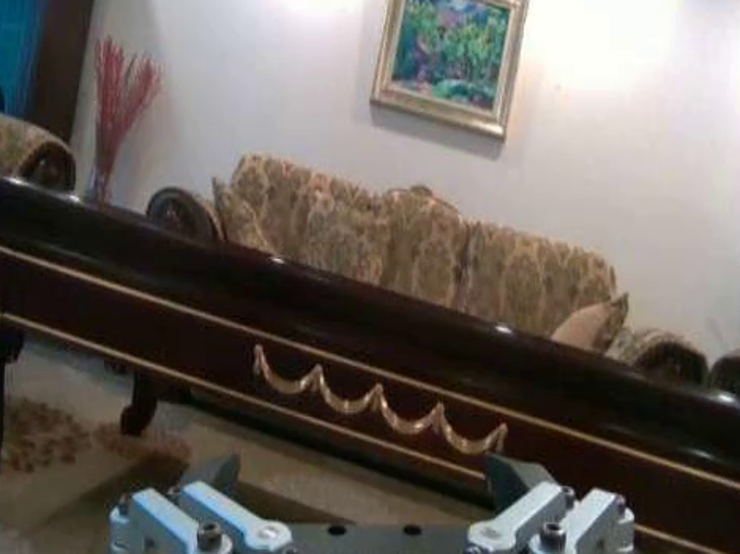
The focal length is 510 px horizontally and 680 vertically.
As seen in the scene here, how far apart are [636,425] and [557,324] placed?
1.714 metres

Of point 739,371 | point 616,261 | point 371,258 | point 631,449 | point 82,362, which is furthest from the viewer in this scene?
point 616,261

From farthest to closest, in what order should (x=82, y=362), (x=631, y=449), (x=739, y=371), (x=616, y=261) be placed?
(x=616, y=261)
(x=82, y=362)
(x=739, y=371)
(x=631, y=449)

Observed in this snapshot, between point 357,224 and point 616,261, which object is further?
point 616,261

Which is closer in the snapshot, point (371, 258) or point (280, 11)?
point (371, 258)

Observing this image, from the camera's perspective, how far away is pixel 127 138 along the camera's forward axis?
9.880 feet

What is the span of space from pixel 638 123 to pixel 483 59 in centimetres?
88.6

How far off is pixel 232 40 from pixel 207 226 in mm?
1351

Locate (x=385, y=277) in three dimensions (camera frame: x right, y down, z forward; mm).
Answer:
(76, 1, 2577)

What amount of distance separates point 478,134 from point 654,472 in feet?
7.443

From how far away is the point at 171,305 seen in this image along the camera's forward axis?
91.5 centimetres

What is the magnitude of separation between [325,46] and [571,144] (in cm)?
146.0

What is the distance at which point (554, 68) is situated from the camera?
2.966 m

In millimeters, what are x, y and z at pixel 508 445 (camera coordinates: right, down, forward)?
(235, 216, 880)

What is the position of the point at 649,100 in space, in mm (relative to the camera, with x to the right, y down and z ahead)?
(1533, -728, 2935)

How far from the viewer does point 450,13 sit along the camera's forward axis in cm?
298.3

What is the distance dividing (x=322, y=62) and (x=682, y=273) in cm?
218.5

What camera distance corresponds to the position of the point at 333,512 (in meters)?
1.515

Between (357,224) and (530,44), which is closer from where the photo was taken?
(357,224)

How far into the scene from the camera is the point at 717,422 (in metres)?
0.857

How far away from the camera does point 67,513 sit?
1046 millimetres

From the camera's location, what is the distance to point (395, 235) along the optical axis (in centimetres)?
265.8

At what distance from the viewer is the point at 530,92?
9.726ft
